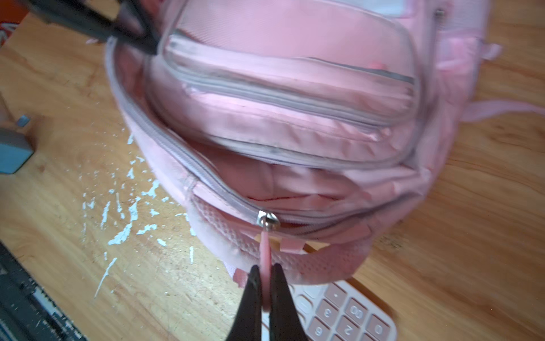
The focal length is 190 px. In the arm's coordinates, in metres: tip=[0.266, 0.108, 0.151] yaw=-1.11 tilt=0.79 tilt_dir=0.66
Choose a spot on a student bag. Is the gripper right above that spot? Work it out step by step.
Student bag: at (294, 88)
Spot straight below the gripper: (287, 247)
Gap right in the picture ≈ 0.019 m
Gap up in the picture ≈ 0.118 m
Picture right, in the arm's axes = (cos(yaw), sin(yaw)) = (cos(-1.11), sin(-1.11)) = (0.445, -0.896)
Picture up, in the arm's axes = (-sin(yaw), cos(yaw)) = (0.896, 0.445)
Move = gap right * picture right + gap up * picture up = 0.019 * (0.445, -0.896) + 0.118 * (0.896, 0.445) = (0.114, 0.035) m
Goal = tip + move = (0.266, 0.108) + (0.114, 0.035) = (0.380, 0.143) m
Length of the move = sqrt(0.114^2 + 0.035^2) = 0.119 m
Lined up (within 0.02 m)? 0.119 >= 0.02, so no
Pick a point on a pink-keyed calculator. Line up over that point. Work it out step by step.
Pink-keyed calculator: at (348, 315)
Spot straight below the gripper: (287, 247)
Gap right in the picture ≈ 0.058 m
Gap up in the picture ≈ -0.057 m
Picture right, in the arm's axes = (cos(yaw), sin(yaw)) = (cos(-1.11), sin(-1.11)) = (0.445, -0.896)
Picture up, in the arm's axes = (-sin(yaw), cos(yaw)) = (0.896, 0.445)
Move = gap right * picture right + gap up * picture up = 0.058 * (0.445, -0.896) + (-0.057) * (0.896, 0.445) = (-0.025, -0.077) m
Goal = tip + move = (0.266, 0.108) + (-0.025, -0.077) = (0.241, 0.031) m
Length of the move = sqrt((-0.025)^2 + (-0.077)^2) = 0.081 m
Lined up before the move (within 0.02 m)? 0.081 >= 0.02, so no
